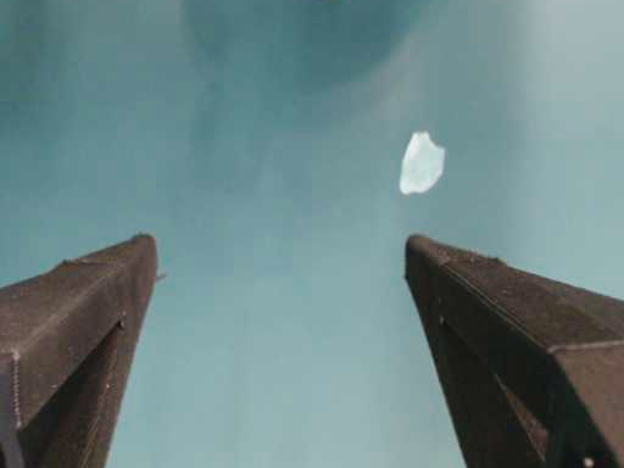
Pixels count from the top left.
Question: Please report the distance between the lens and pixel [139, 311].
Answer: 15.1 centimeters.

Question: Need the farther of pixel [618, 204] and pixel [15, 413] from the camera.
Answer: Pixel [618, 204].

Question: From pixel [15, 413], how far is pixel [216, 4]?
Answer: 17.0 centimeters.

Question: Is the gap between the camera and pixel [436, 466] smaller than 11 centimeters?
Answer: No.

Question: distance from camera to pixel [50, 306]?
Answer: 11.4 centimeters.

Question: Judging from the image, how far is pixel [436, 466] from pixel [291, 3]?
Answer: 14.6 centimeters.

